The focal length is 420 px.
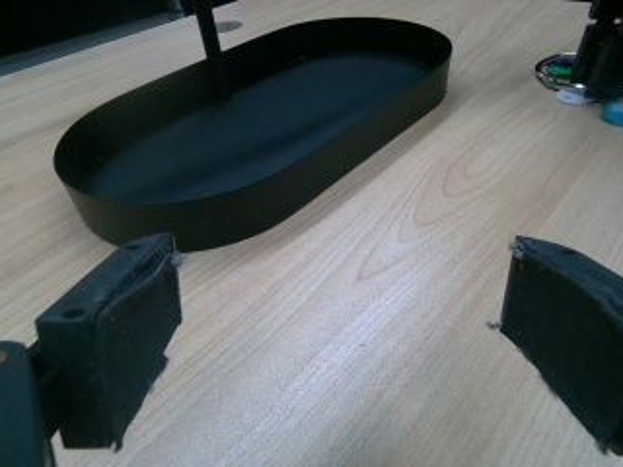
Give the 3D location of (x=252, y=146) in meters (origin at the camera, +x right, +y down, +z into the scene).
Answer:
(-0.039, -0.057, 0.278)

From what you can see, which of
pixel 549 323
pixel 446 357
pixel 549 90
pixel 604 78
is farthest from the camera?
pixel 549 90

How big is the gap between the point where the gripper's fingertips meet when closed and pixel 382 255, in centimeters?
8.6

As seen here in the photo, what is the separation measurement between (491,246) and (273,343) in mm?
108

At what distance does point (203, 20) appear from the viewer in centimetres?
29.0

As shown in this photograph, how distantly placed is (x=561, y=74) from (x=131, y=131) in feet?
1.033

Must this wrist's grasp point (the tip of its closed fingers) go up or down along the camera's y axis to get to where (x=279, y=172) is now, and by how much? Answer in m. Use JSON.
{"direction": "up", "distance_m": 0.037}

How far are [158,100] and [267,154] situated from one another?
0.096m

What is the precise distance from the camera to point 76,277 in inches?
7.82

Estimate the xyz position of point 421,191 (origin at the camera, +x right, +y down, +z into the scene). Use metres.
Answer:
(0.059, -0.023, 0.229)

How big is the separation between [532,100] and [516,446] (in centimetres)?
24.9

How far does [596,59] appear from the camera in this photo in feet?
0.926

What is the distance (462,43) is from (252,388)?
14.78 inches

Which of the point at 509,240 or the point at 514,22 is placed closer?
the point at 509,240

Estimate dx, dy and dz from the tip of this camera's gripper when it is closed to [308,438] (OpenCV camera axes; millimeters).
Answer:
(-7, 59, 23)

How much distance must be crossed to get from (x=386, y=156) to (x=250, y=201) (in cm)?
10.0

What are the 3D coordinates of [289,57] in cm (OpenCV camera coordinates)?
(-2.0, -15.8, 37.8)

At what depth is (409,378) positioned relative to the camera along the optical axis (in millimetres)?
150

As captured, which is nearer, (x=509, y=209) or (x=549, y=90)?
(x=509, y=209)

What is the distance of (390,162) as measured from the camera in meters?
0.253

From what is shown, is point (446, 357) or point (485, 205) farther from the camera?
point (485, 205)

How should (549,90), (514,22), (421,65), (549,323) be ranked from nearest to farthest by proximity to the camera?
(549,323), (549,90), (421,65), (514,22)

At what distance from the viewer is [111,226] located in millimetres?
203

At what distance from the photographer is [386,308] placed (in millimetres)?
173

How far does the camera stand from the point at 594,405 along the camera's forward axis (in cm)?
7.0

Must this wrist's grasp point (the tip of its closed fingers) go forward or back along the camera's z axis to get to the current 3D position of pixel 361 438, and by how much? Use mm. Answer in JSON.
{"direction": "forward", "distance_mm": 22}

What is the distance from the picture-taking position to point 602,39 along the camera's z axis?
277mm
